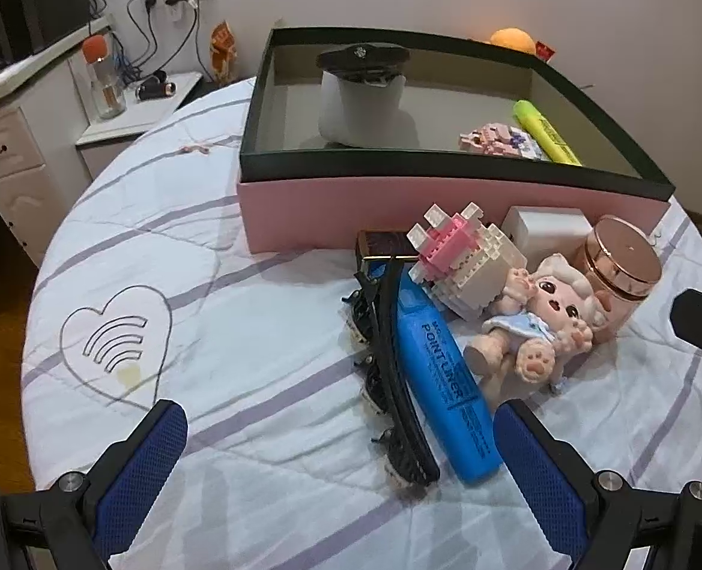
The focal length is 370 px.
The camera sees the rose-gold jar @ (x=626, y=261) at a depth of fourteen centimetres.
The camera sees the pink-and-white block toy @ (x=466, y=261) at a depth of sixteen centimetres.
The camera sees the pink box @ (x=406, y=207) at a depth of eighteen centimetres.
